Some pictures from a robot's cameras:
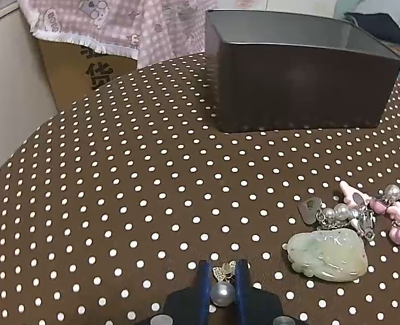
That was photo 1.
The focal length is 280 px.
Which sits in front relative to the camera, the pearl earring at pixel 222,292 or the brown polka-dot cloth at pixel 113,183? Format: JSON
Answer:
{"value": "pearl earring"}
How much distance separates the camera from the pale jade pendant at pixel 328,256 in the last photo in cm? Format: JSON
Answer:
{"value_cm": 12.1}
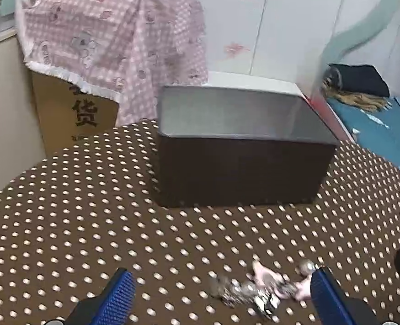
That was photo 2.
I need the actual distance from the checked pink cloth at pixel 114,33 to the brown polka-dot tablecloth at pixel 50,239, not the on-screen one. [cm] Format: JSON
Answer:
{"value_cm": 68.8}
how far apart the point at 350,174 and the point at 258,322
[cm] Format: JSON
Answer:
{"value_cm": 21.6}
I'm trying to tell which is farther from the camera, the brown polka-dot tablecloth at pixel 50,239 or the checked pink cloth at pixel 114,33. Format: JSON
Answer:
{"value": "checked pink cloth"}
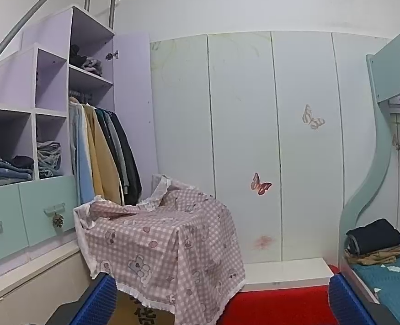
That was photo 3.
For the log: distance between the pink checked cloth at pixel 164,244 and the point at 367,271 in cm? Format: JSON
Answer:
{"value_cm": 106.0}
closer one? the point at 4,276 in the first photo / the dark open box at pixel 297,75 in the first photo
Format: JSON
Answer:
{"value": "point at 4,276 in the first photo"}
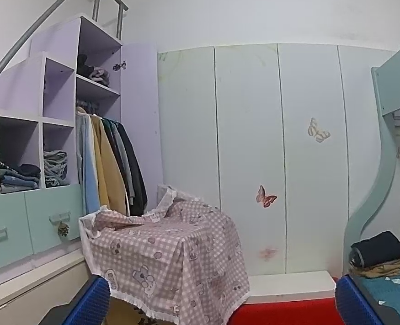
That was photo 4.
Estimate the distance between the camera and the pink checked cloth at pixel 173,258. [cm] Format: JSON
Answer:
{"value_cm": 97.3}
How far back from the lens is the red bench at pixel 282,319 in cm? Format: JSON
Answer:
{"value_cm": 128.9}
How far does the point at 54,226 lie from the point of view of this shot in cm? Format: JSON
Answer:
{"value_cm": 104.5}
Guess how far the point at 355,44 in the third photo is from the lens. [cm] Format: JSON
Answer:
{"value_cm": 155.8}
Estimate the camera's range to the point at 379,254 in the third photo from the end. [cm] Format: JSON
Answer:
{"value_cm": 20.3}
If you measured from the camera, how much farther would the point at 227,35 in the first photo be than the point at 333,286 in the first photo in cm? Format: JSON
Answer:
{"value_cm": 12.3}
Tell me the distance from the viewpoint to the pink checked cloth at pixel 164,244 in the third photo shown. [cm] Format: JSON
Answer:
{"value_cm": 98.3}
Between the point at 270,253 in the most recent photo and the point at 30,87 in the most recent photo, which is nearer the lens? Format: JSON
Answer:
{"value": "point at 30,87 in the most recent photo"}
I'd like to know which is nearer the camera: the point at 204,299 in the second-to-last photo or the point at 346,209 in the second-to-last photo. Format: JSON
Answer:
{"value": "point at 204,299 in the second-to-last photo"}
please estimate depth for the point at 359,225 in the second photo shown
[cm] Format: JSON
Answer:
{"value_cm": 22.9}
